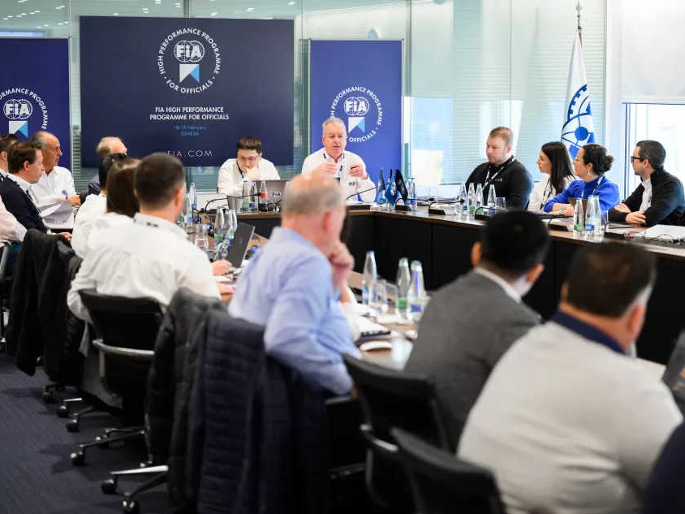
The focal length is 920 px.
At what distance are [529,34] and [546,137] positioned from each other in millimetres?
1130

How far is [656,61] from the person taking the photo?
31.6 feet

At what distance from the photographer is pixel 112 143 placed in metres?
7.55

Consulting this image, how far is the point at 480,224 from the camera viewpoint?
6215 mm

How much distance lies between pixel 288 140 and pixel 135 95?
156cm

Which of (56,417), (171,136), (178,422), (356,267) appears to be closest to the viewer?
(178,422)

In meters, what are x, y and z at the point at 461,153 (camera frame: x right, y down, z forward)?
(1.28, -1.11, 9.96)

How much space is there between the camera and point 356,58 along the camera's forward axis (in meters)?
9.38

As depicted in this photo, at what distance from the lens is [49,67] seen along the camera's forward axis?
884cm

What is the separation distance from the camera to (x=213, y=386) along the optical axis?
2685mm

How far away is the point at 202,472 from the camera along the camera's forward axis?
2729mm

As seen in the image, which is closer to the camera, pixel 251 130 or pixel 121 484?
pixel 121 484

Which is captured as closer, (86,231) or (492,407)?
(492,407)

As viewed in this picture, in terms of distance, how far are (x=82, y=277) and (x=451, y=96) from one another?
663 centimetres

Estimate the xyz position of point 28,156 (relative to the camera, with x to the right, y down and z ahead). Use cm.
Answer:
(-226, -72, 661)

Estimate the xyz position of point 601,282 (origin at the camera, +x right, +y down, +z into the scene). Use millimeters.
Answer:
(529, 51, 1884)

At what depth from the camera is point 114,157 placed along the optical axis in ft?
18.7

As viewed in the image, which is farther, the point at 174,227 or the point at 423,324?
the point at 174,227

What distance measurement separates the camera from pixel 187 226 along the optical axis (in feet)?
21.9

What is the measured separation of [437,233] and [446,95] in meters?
3.52

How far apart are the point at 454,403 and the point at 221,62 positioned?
7.37m

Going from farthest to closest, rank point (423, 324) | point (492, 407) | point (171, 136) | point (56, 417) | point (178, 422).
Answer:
1. point (171, 136)
2. point (56, 417)
3. point (178, 422)
4. point (423, 324)
5. point (492, 407)

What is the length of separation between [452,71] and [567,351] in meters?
8.33
